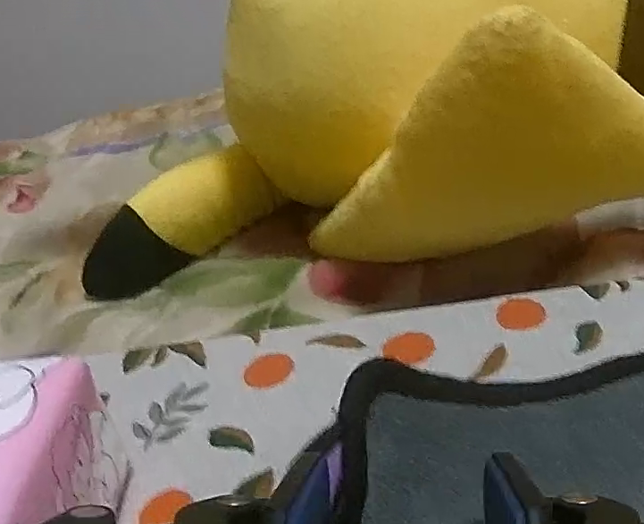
the yellow plush at pixel (495, 54) depth (from camera):
0.227 metres
the patterned bed at pixel (440, 282) z distance from camera:
0.322 metres
the surface at (377, 195) depth estimate:
0.288 metres
